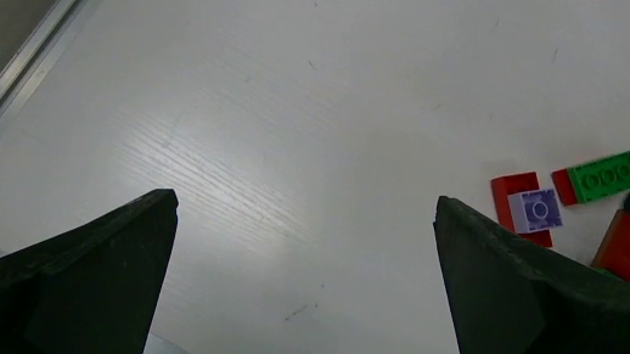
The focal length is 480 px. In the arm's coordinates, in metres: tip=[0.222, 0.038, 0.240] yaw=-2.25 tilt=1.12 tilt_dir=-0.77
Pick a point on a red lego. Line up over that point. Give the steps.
Red lego: pixel (629, 251)
Where the gripper would land: (261, 240)
Offset right in the image ≈ 0.303 m
Offset up in the image ≈ -0.006 m
Image right, in the arm's axes = (cos(yaw), sin(yaw)) = (cos(-2.25), sin(-2.25)) = (-0.628, -0.778)
Image up, in the arm's axes = (-sin(yaw), cos(yaw)) = (0.778, -0.628)
Move = offset right × image right + offset up × image up = 0.303 × (-0.628, -0.778) + (-0.006) × (0.778, -0.628) = (-0.195, -0.232) m
Goal = tip + move = (0.222, 0.038) + (-0.195, -0.232) = (0.027, -0.194) m
Distance to move = √((-0.195)² + (-0.232)²) = 0.303 m
Lined up before the move (within 0.02 m)? 0.303 ≥ 0.02, so no
